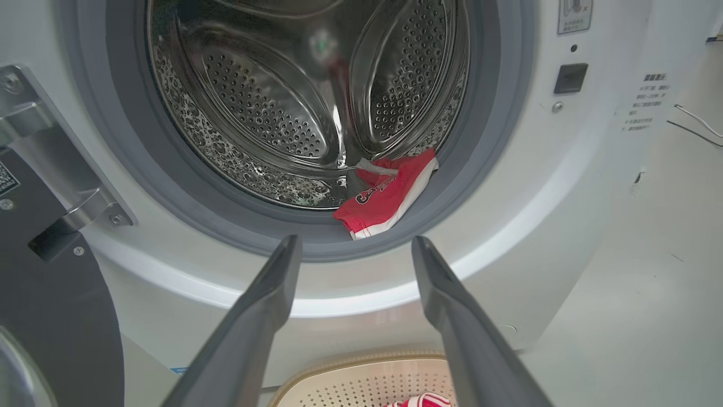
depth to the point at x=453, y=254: 11.1 inches
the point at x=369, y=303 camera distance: 12.1 inches
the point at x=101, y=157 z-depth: 8.1 inches
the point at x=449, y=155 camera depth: 9.0 inches
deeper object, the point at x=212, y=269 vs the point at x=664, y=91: the point at x=212, y=269
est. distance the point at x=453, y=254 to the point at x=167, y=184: 10.5 inches
